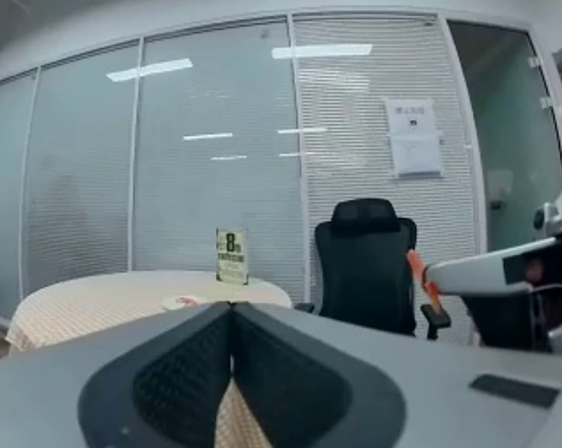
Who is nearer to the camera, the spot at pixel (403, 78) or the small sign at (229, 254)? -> The nearer one is the small sign at (229, 254).
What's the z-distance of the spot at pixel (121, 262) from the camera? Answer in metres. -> Approximately 1.549 metres.
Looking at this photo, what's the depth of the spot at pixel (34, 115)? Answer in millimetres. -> The depth is 1492 millimetres.
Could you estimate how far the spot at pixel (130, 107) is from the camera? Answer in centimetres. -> 151.4 centimetres.
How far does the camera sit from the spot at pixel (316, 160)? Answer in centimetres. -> About 155.2 centimetres from the camera.
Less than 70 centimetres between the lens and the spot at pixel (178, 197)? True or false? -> false
